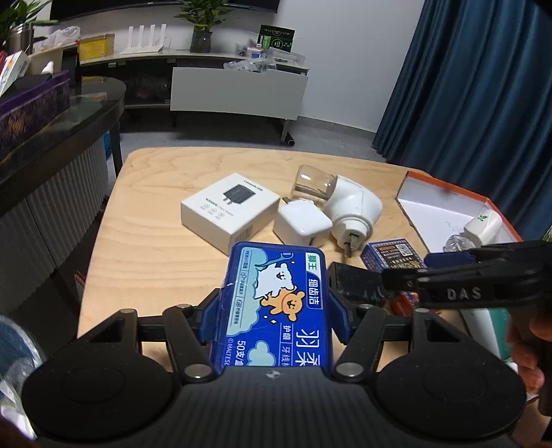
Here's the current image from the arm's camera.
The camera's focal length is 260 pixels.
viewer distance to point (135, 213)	0.221 metres.
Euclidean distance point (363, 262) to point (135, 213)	0.226 metres.
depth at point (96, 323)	0.137 metres.
